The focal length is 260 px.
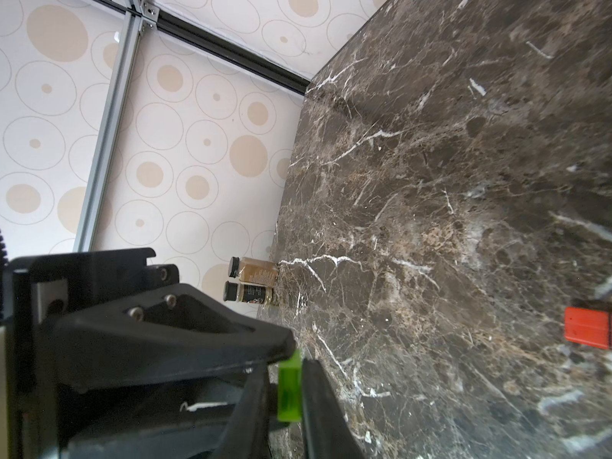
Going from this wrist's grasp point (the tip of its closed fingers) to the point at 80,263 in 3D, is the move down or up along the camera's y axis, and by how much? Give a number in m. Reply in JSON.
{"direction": "up", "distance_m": 0.036}

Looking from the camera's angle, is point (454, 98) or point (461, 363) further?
point (454, 98)

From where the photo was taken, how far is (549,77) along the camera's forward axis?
0.621ft

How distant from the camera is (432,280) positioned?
237mm

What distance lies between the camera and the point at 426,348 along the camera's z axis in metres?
0.229

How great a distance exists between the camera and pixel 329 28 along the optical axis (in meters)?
0.527

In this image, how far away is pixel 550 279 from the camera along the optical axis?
167 millimetres

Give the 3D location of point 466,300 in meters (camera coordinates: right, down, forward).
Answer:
(0.122, 0.051, 0.208)

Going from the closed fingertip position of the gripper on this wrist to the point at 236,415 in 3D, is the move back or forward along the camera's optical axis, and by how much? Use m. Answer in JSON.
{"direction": "back", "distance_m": 0.029}

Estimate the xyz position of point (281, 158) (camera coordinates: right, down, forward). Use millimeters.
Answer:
(-72, -188, 731)

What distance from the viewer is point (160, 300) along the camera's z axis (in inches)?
4.54

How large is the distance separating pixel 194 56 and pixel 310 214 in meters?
0.483

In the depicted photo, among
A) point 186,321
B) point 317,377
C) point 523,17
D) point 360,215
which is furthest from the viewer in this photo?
point 360,215

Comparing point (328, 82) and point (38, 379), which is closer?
point (38, 379)

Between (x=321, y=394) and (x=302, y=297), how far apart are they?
1.242ft

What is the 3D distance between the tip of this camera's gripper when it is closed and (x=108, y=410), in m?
0.077

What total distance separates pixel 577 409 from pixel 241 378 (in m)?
0.177

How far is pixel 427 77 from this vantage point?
0.291 meters

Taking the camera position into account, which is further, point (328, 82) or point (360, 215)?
point (328, 82)

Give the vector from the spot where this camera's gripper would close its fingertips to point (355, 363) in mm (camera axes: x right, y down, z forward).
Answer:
(63, 93, 206)

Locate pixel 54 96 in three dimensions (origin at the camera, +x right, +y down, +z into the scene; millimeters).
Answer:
(-535, -264, 503)

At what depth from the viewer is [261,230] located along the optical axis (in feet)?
2.389

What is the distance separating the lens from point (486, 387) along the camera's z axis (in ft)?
0.606

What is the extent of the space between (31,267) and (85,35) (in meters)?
0.695

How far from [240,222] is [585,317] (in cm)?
64.9

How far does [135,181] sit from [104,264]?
1.885ft

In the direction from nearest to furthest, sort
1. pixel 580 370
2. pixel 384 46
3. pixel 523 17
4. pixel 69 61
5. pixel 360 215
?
1. pixel 580 370
2. pixel 523 17
3. pixel 360 215
4. pixel 384 46
5. pixel 69 61
